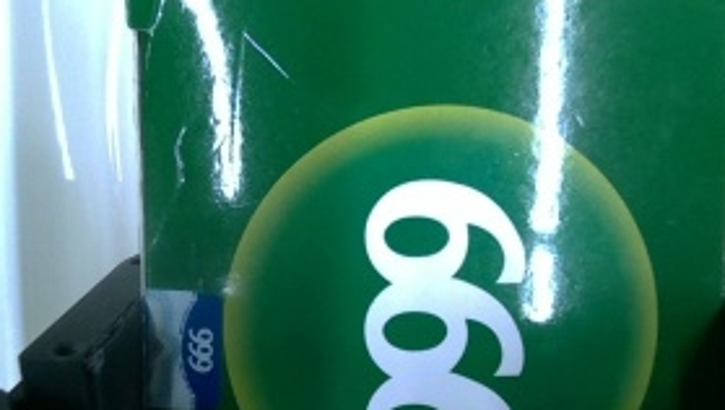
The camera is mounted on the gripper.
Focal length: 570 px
Q1. What's the distance from my viewpoint to the green box at 432,271? (in meters) A rough figure will do.
A1. About 0.07 m from the camera.

Q2. What's the distance from my viewpoint to point 450,255? (in meters) A rough figure will do.
A2. About 0.07 m from the camera.

Q3. What's the distance from my viewpoint to point 235,182? (in meters) A rough figure will do.
A3. About 0.07 m from the camera.

Q4. What's the distance from my viewpoint to point 110,315? (in meters) A rough figure will do.
A4. About 0.07 m from the camera.

